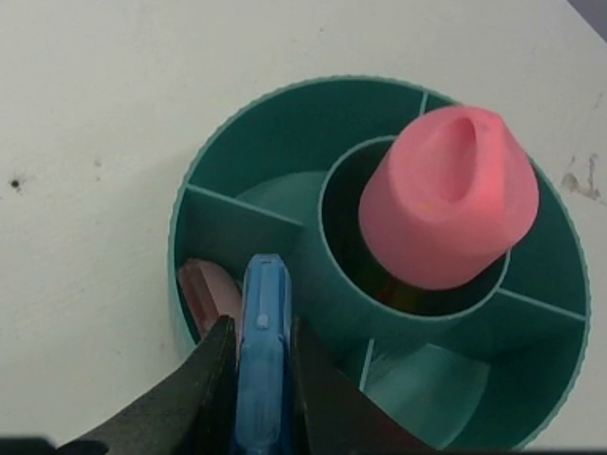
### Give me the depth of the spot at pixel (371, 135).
26.4cm.

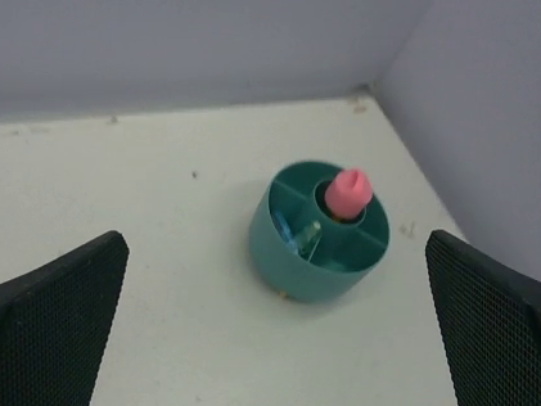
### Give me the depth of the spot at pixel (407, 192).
76.1cm.

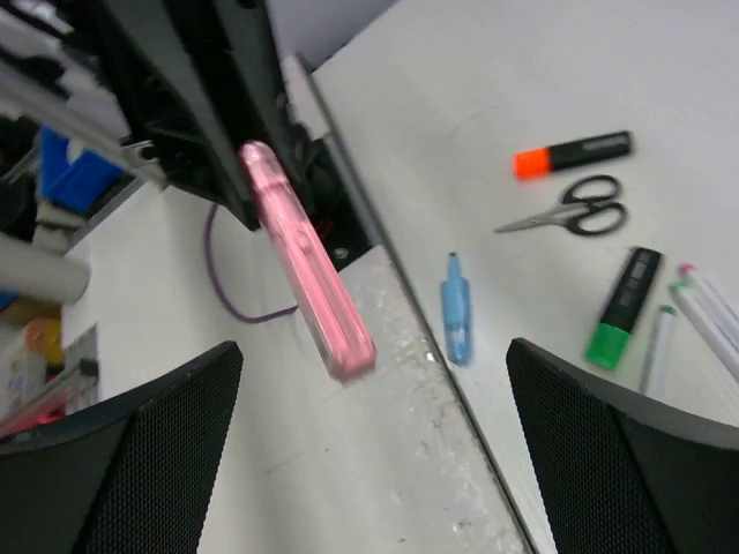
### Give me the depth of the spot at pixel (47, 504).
6.2cm.

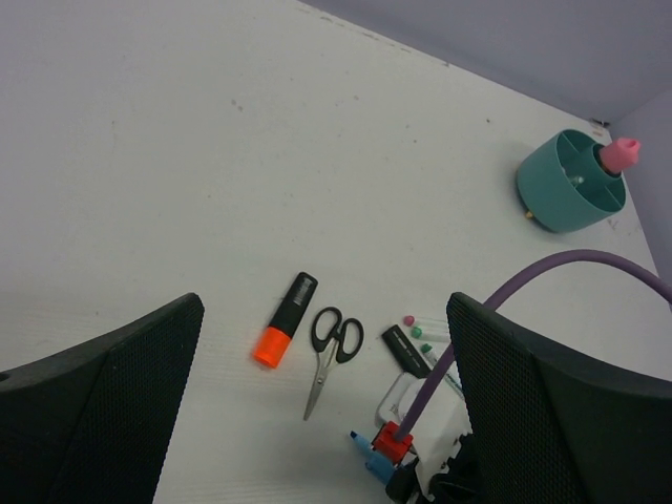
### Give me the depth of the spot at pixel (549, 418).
7.9cm.

